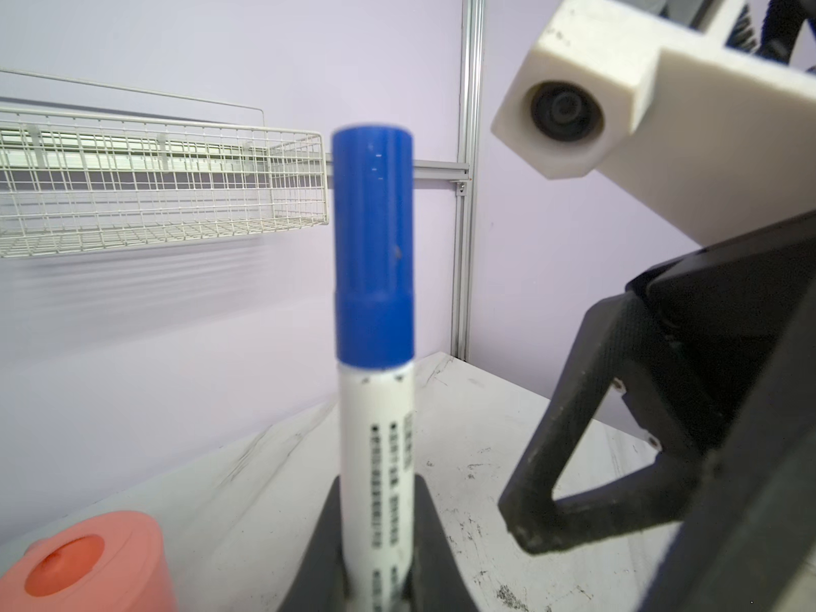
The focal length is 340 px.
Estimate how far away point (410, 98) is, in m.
0.61
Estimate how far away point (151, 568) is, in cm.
22.6
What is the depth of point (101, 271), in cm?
38.7
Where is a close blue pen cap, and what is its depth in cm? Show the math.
Pixel: (385, 149)
Edges: (335, 247), (412, 246)
Apparent size = √((412 - 335)² + (247 - 246)²) = 77 px
True size ≈ 1.2 cm
Distance = focal length × true size / apparent size = 340 × 1.2 / 77 = 5.3 cm
